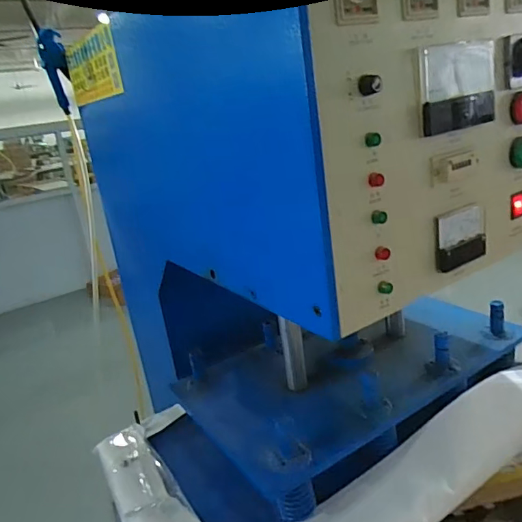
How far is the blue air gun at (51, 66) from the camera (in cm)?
94.3
